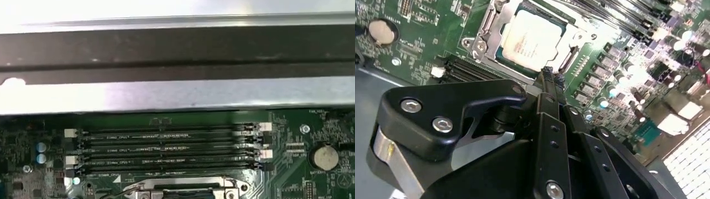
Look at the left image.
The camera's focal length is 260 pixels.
What's the coin battery at (324, 157)'s width, in cm? Round it. Digits only.
Answer:
2
